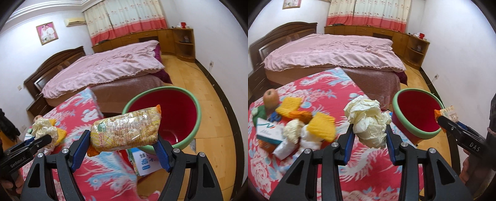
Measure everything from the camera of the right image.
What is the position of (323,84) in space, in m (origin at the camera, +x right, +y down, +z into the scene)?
(-0.180, -0.070, 0.329)

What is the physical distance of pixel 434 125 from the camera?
1.184ft

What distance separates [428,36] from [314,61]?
2438 mm

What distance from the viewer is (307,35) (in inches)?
61.66

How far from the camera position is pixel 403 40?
7.003 ft

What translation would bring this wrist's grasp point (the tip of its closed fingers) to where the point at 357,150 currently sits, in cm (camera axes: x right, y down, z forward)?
(-2.9, 6.9, 5.4)

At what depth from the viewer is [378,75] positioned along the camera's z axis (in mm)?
667

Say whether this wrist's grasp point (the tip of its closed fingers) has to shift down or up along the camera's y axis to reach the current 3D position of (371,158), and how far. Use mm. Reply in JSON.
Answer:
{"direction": "down", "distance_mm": 83}

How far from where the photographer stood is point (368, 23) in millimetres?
2255

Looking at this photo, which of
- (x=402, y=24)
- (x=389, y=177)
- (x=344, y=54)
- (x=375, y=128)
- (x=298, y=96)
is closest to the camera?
(x=375, y=128)

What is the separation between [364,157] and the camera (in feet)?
0.576

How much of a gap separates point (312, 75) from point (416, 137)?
1.623 ft

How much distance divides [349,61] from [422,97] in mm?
571

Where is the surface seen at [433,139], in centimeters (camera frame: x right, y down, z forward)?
(66.9, 39.8, 81.0)

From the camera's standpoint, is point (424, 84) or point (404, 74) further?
point (424, 84)

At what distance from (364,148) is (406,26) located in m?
3.415

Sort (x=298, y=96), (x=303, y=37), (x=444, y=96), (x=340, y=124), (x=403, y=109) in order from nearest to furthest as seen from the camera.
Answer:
(x=340, y=124) → (x=298, y=96) → (x=403, y=109) → (x=444, y=96) → (x=303, y=37)

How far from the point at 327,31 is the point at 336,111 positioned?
3415mm

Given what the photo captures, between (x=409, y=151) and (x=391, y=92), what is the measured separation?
69.8cm

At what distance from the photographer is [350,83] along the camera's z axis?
0.351m

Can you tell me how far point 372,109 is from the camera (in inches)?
4.22

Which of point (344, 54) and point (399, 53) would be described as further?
point (399, 53)

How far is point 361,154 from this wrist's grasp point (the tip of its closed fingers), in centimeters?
9.2

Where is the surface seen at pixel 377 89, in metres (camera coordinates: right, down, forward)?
(0.050, -0.100, 0.723)

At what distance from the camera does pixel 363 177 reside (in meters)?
0.144

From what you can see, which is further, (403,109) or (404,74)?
(404,74)

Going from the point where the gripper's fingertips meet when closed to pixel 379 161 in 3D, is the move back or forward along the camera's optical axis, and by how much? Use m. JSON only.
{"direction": "forward", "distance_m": 0.042}
